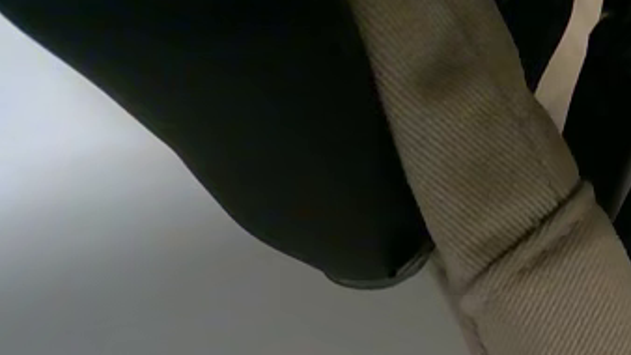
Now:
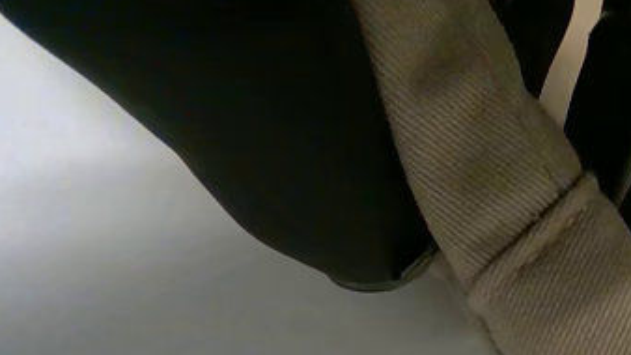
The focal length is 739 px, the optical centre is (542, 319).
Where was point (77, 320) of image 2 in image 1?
out of view
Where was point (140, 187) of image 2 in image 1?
[18, 206]
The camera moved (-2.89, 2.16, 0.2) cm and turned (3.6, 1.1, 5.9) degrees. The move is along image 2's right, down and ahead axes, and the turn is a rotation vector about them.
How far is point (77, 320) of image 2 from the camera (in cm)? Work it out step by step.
Same point in image 1: out of view, so can't triangulate
Estimated depth ≈ 11.8 cm
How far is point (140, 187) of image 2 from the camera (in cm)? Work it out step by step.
Same point in image 1: (18, 206)
Lens distortion: too large to triangulate
Estimated depth ≈ 13.3 cm
